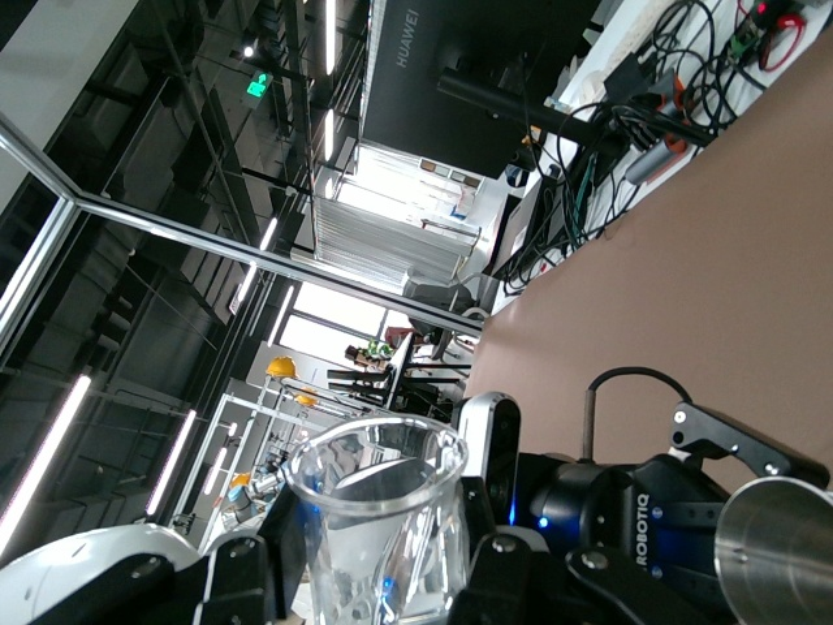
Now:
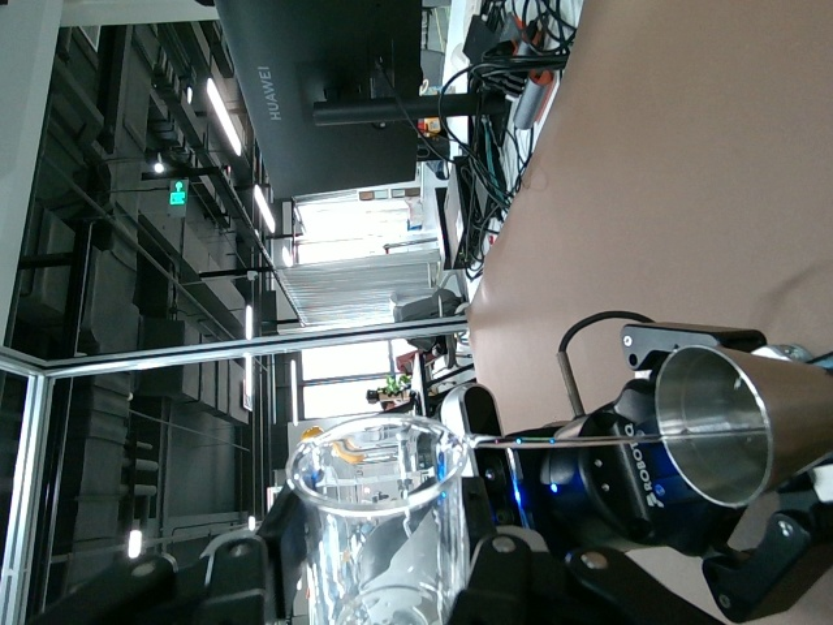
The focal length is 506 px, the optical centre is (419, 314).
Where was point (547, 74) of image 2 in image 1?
[682, 144]
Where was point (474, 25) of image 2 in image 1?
[627, 62]
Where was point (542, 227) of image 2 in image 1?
[606, 281]
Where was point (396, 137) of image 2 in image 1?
[501, 132]
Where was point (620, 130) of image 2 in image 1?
[737, 233]
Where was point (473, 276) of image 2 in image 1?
[509, 292]
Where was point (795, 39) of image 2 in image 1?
out of view
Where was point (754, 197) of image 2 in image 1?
out of view
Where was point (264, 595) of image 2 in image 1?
on the gripper
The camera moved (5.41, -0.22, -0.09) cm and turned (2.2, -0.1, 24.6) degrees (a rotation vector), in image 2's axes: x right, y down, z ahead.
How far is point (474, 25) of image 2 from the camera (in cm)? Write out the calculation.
Match in image 1: (627, 62)
Lens distortion: small
Without the rotation = (627, 62) rotated by (-2.2, 0.1, -24.6) degrees = (506, 23)
Shift in x = 506 - 474 = 32 px
Pixels from centre = 506 - 419 = 87 px
Depth = (focal length * move right - pixels from centre * move ahead) / shift = (506 * 5.41 - 87 * (-0.09)) / 32 = (2737.46 - (-7.83)) / 32 = 2745.29 / 32 = 85.8 cm
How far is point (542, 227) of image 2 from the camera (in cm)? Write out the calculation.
Match in image 1: (606, 281)
Lens distortion: small
Without the rotation = (606, 281) rotated by (-2.2, 0.1, -24.6) degrees = (580, 225)
Shift in x = 580 - 542 = 38 px
Pixels from centre = 580 - 419 = 161 px
Depth = (focal length * move right - pixels from centre * move ahead) / shift = (506 * 5.41 - 161 * (-0.09)) / 38 = (2737.46 - (-14.49)) / 38 = 2751.95 / 38 = 72.4 cm
